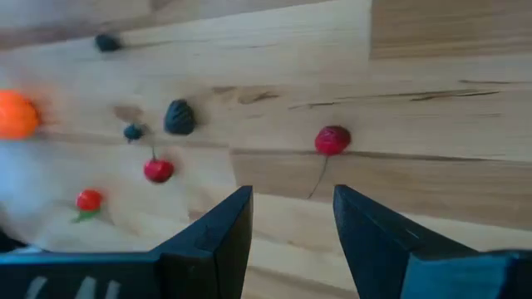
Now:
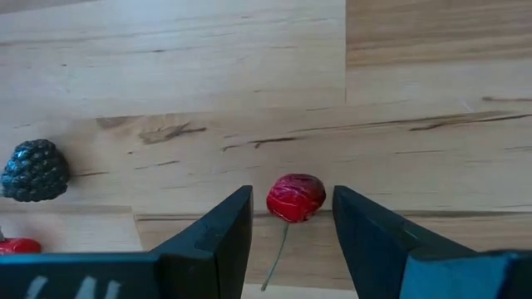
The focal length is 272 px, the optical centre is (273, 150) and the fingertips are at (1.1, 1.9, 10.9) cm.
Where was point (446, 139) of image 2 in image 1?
[436, 107]
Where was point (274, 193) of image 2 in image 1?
[319, 138]
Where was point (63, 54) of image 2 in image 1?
[197, 48]
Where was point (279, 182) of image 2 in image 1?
[322, 131]
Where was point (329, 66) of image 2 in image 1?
[358, 58]
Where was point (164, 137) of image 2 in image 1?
[252, 100]
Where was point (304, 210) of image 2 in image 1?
[336, 146]
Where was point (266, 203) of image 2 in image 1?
[314, 143]
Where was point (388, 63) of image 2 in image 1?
[398, 57]
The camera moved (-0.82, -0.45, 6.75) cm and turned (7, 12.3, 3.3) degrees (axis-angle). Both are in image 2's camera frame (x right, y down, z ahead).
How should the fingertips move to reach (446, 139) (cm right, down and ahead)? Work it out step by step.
In image 1: (436, 107)
Lens distortion: small
Without the rotation = (436, 107) rotated by (-7, -12.3, -3.3) degrees = (362, 136)
Shift in x = 362 - 446 = -84 px
Pixels from centre = 362 - 273 = 89 px
Depth = (focal length · move right - pixels from centre · move ahead) / shift = (272 · (-0.82) - 89 · 6.75) / (-84) = (-223.04 - 600.75) / (-84) = -823.79 / (-84) = 9.8 cm
Right of the camera = (x - centre x) · depth / focal length = (446 - 273) · 9.8 / 272 = 6.2 cm
Down from the camera = (y - centre y) · depth / focal length = (139 - 150) · 9.8 / 272 = -0.4 cm
Offset = (right, down, depth) - fingertips = (6.2, -0.4, 9.8) - (1.1, 1.9, 10.9) = (5.1, -2.3, -1.1) cm
Between the fingers? no
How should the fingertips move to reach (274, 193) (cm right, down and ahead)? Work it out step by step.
In image 1: (319, 138)
Lens distortion: small
Without the rotation = (319, 138) rotated by (-7, -12.3, -3.3) degrees = (260, 170)
Shift in y = 170 - 193 = -23 px
Pixels from centre = 170 - 150 = 20 px
Depth = (focal length · move down - pixels from centre · move ahead) / shift = (272 · (-0.45) - 20 · 6.75) / (-23) = (-122.4 - 135) / (-23) = -257.4 / (-23) = 11.2 cm
Right of the camera = (x - centre x) · depth / focal length = (274 - 273) · 11.2 / 272 = 0.0 cm
Down from the camera = (y - centre y) · depth / focal length = (193 - 150) · 11.2 / 272 = 1.8 cm
Offset = (right, down, depth) - fingertips = (0.0, 1.8, 11.2) - (1.1, 1.9, 10.9) = (-1.1, -0.1, 0.3) cm
Between the fingers? yes
